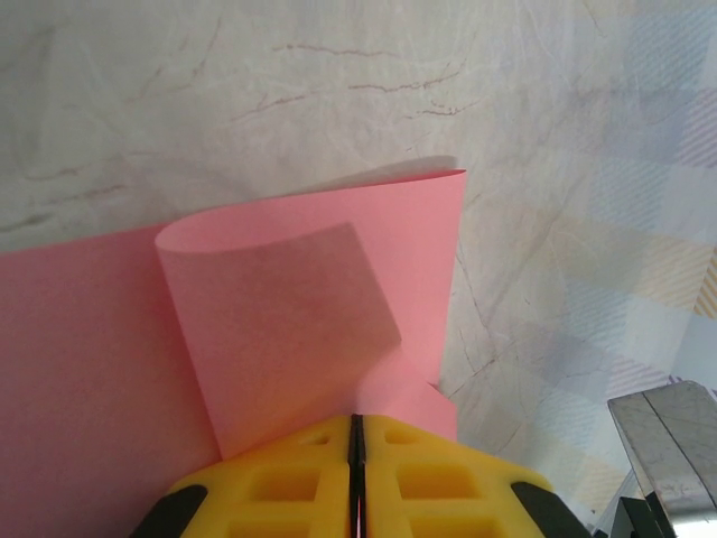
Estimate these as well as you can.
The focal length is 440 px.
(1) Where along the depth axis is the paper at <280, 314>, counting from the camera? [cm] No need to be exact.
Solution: 7 cm
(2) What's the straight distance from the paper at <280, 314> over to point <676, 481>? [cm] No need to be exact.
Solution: 9 cm
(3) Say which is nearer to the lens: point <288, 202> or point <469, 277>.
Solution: point <288, 202>
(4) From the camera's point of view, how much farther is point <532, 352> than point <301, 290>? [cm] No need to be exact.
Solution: 9 cm
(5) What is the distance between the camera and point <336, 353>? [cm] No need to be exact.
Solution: 8 cm
